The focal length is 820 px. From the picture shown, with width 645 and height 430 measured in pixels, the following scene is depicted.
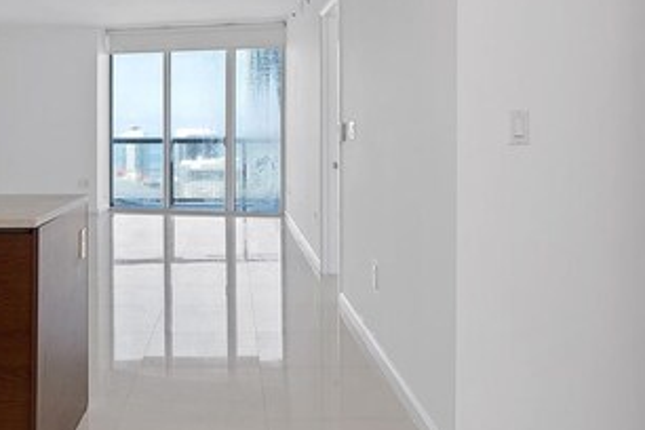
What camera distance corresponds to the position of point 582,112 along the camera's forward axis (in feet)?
8.89

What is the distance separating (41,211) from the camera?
2525mm

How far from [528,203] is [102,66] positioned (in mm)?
8545

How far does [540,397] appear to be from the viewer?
9.22 ft

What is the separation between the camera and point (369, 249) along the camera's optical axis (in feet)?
14.0

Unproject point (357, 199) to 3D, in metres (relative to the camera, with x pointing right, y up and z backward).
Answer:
(0.19, 0.09, -4.58)

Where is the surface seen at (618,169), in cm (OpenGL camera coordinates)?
(95, 15, -274)

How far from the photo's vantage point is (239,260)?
7.13m

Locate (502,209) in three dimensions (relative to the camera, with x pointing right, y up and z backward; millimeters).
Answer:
(575, 22, -2713)

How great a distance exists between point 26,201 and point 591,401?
6.71ft

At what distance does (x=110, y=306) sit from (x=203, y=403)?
2003mm

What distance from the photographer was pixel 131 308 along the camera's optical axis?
17.0 feet

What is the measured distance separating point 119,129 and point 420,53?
8.25m

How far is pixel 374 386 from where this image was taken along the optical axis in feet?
12.2

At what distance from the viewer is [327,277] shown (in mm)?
6314

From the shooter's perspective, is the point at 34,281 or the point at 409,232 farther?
the point at 409,232

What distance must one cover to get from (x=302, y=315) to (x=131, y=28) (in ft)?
21.0

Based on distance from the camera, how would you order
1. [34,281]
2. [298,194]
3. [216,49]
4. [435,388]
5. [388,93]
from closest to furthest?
[34,281] → [435,388] → [388,93] → [298,194] → [216,49]

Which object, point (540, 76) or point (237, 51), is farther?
point (237, 51)

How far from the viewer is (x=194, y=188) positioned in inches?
420

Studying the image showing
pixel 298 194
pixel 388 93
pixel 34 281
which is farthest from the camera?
pixel 298 194

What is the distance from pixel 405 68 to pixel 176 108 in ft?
24.8

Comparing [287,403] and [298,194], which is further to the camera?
[298,194]
